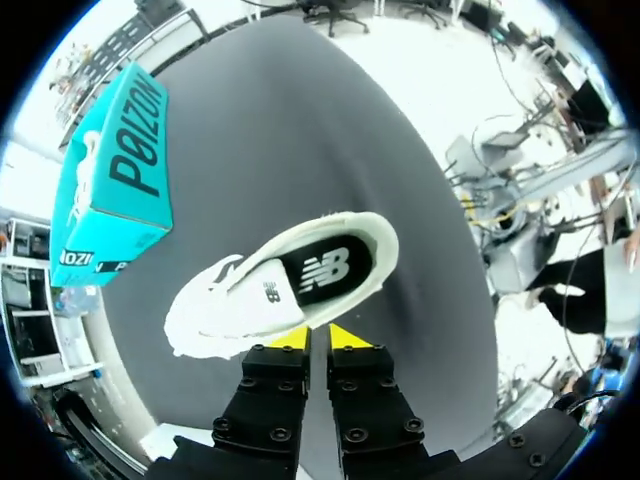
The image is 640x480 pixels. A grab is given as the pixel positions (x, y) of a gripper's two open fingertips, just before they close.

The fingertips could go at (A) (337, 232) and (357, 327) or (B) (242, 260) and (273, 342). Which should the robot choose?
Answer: B

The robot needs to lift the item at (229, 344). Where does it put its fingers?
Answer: [[238, 262], [266, 347]]

